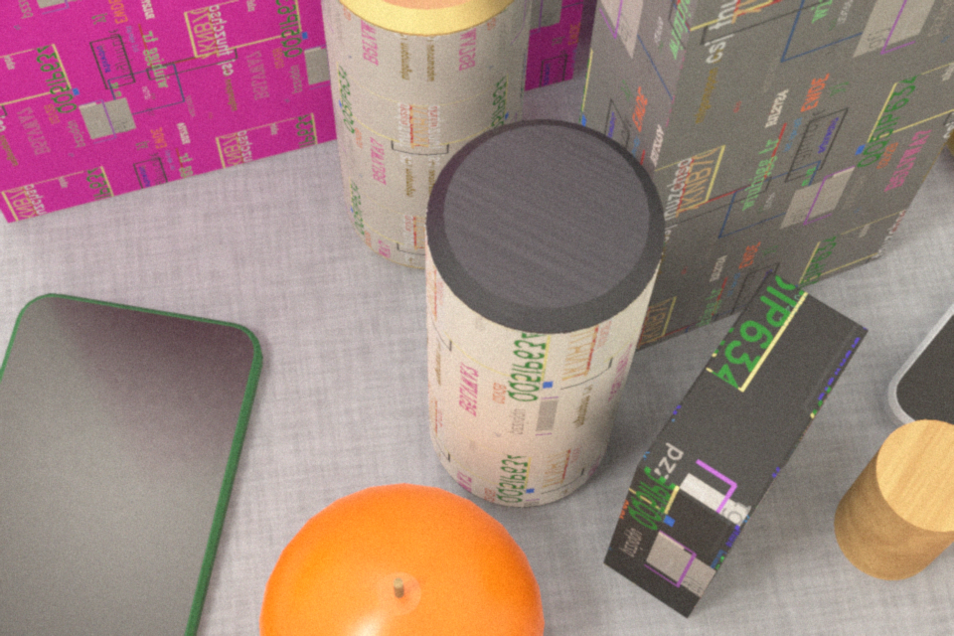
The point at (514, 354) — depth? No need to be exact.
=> Approximately 353 mm.
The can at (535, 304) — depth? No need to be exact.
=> Approximately 339 mm.
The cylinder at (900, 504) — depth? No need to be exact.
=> Approximately 411 mm.
